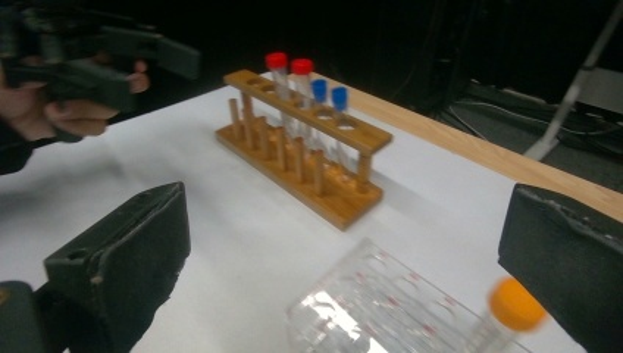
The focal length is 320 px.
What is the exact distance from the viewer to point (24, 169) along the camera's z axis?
405mm

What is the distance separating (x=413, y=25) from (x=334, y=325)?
150.0cm

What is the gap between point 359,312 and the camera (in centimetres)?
18.5

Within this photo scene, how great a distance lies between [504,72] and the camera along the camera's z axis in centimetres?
195.8

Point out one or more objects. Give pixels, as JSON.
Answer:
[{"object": "wooden rack", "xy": [309, 163]}]

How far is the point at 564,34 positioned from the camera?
1.693 m

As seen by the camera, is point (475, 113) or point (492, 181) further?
point (475, 113)

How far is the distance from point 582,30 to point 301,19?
4.815 feet

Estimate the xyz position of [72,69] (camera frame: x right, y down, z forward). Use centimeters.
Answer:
(-15.4, -6.8, 20.4)

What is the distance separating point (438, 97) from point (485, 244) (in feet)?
5.071

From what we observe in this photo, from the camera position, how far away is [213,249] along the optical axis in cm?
30.7

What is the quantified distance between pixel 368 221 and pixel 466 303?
0.115m

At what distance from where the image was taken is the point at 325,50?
1.634m

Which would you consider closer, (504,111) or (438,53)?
(438,53)

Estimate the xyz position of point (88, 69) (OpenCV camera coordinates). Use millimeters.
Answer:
(-142, -68, 203)

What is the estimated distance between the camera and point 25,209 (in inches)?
13.75

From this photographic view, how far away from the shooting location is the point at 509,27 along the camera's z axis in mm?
1832

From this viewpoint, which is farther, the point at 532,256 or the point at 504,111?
the point at 504,111
